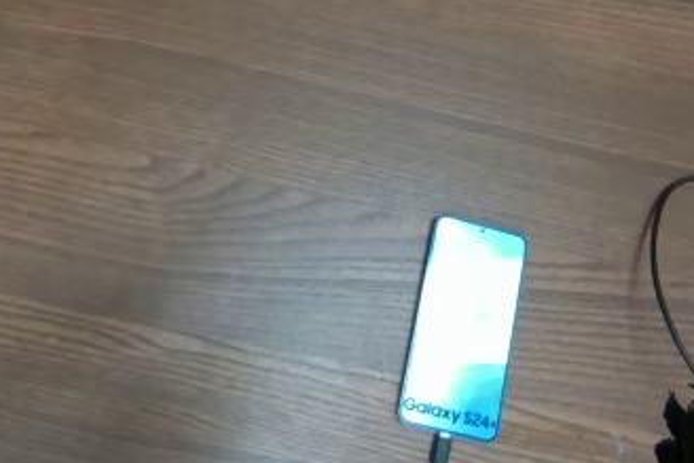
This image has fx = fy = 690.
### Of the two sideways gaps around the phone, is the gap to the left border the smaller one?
No

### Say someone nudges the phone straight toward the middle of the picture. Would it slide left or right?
Left

